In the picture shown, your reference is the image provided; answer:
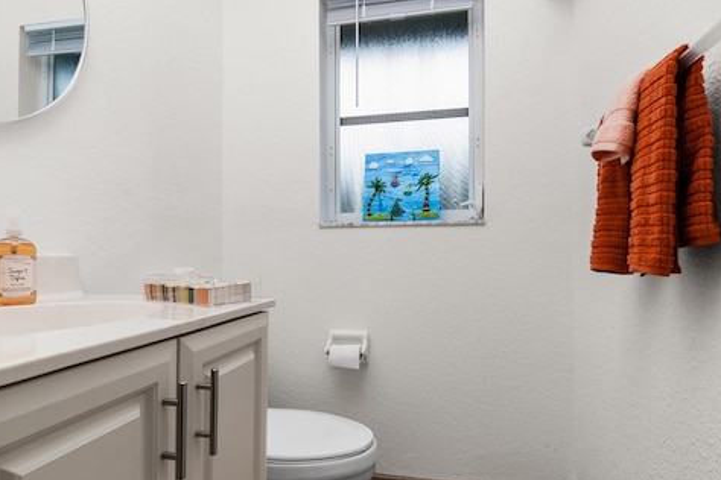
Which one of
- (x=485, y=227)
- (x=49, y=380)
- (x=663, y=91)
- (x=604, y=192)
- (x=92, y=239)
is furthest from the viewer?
(x=485, y=227)

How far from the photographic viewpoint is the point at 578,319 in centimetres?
150

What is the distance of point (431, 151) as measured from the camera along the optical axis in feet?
5.88

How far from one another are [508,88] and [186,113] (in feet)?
3.79

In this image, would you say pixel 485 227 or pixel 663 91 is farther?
pixel 485 227

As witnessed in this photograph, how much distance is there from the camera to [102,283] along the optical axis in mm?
1207

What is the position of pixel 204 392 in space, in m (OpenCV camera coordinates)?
(-0.25, 0.24, 0.70)

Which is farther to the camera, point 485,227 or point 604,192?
point 485,227

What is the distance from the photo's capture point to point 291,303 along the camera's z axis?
1763 millimetres

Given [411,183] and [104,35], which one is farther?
[411,183]

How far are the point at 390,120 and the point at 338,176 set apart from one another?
31cm

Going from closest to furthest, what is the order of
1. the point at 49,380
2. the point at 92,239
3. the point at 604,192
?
the point at 49,380 → the point at 604,192 → the point at 92,239

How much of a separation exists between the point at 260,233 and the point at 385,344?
2.16ft

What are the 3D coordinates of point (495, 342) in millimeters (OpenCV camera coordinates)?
(482, 368, 1605)

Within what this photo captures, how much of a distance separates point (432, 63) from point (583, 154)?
0.70m

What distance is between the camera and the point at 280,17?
1822mm

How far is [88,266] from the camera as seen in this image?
1.17 metres

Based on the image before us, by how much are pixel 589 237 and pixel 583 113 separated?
405mm

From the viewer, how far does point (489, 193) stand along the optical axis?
1.63m

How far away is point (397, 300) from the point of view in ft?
5.51

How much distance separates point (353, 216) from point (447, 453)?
968mm

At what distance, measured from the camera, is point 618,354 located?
1148mm

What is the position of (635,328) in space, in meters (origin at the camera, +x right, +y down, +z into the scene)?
(0.64, 0.21, 1.05)
